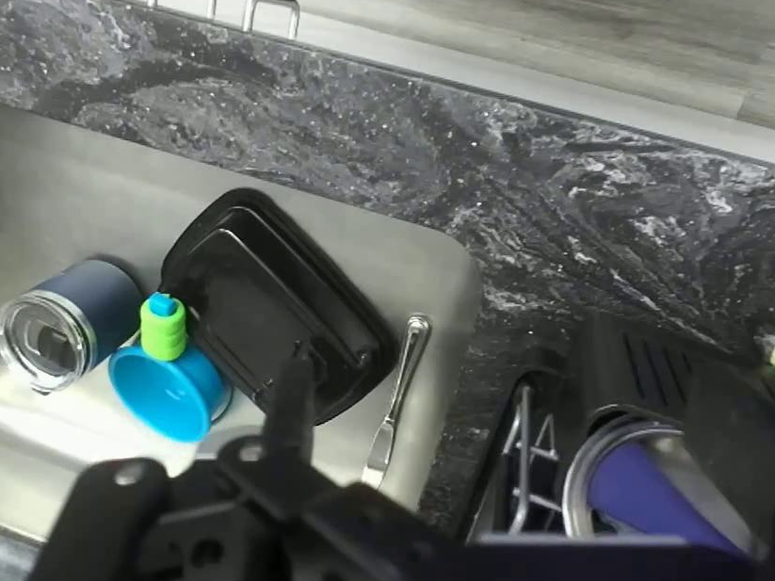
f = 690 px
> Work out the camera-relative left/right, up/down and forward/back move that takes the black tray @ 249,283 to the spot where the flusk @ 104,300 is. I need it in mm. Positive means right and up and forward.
[-134, -14, 38]
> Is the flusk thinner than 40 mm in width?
No
